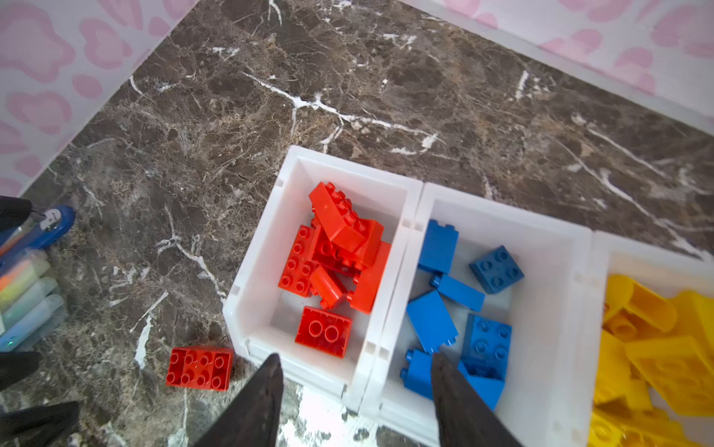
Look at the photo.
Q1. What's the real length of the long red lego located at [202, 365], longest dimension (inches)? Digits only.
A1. 2.5

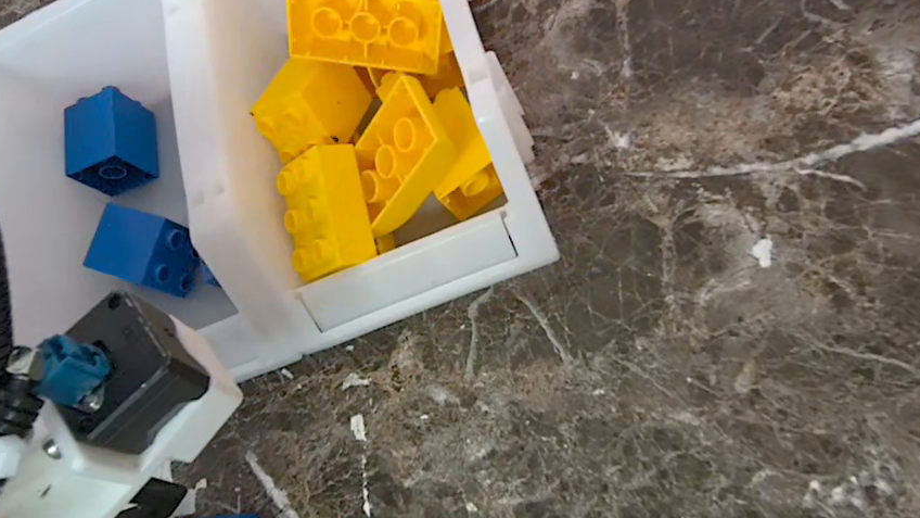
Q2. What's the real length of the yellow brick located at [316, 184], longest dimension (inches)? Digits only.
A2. 1.9

